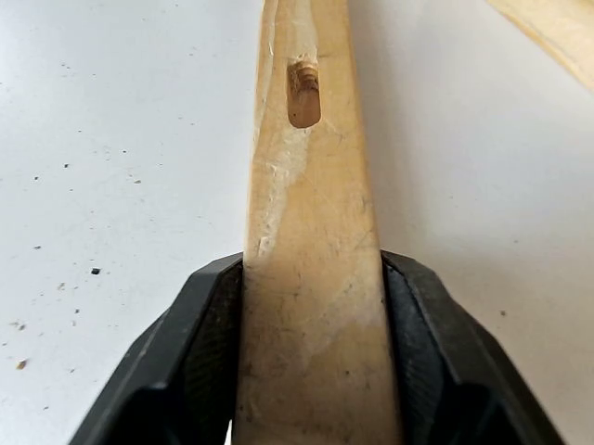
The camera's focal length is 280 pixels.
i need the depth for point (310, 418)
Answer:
6.5 cm
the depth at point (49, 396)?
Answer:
9.0 cm
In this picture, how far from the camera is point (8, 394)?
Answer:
8.8 cm
